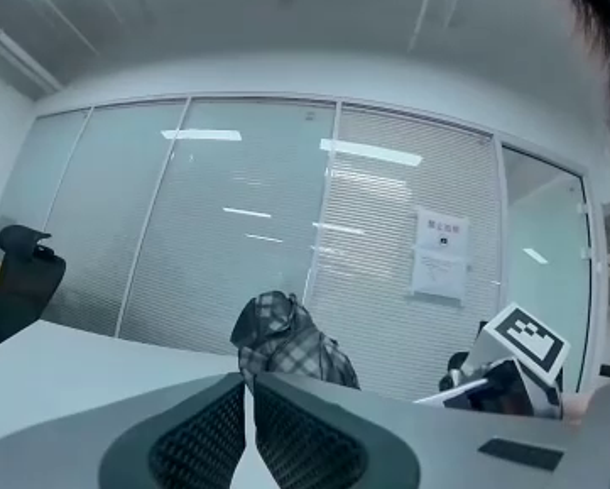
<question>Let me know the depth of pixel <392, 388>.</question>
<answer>1.24 m</answer>
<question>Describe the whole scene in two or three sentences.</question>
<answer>A gripper with dark textured fingers reaches over a white surface in an office-like room, with a checked grey and black fabric item at its fingertips. Behind it are glass partitions with blinds, a posted paper notice and a door on the right. A dark chair stands on the left, and a device with a black-and-white square marker is on the right.</answer>
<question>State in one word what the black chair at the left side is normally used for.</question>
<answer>Sitting</answer>
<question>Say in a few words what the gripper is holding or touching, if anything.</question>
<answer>Apparently a checked grey fabric item</answer>
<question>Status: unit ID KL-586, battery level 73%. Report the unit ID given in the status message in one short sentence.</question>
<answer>The unit ID is KL-586.</answer>
